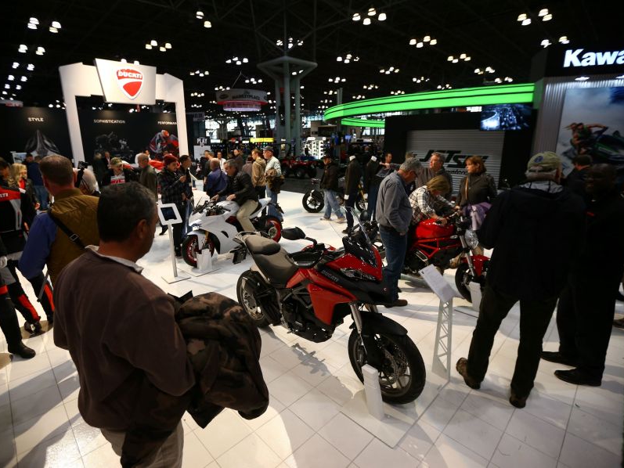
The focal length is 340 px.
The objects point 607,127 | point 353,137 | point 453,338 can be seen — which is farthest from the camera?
point 353,137

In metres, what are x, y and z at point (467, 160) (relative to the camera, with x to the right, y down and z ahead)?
(2.04, -0.96, 4.47)

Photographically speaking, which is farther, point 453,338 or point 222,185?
point 222,185

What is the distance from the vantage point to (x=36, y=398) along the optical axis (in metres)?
2.40

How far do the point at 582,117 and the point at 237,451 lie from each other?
10651mm

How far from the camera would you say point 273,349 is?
299 centimetres

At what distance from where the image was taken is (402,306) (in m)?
3.76

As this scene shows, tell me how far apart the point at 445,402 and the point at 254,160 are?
6.40 meters

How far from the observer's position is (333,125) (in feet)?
83.8

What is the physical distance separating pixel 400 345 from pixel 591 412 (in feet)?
4.55

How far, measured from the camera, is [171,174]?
5.11 m

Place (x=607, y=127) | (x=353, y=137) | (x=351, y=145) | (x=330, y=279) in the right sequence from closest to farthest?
1. (x=330, y=279)
2. (x=607, y=127)
3. (x=351, y=145)
4. (x=353, y=137)

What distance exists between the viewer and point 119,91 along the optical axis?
1062cm

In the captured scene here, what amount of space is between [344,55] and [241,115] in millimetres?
29154

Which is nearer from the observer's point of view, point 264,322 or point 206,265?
point 264,322

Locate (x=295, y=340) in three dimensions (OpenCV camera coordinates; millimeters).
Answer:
(-153, 974, 3113)

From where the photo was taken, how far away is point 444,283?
2.31m

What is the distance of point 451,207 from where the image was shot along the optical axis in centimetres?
405

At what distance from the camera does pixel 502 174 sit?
1054 centimetres

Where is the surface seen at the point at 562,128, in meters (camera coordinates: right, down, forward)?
(6.54, -2.75, 8.96)

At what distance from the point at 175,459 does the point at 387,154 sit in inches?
269

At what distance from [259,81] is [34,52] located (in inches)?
488

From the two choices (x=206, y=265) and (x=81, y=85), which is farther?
(x=81, y=85)
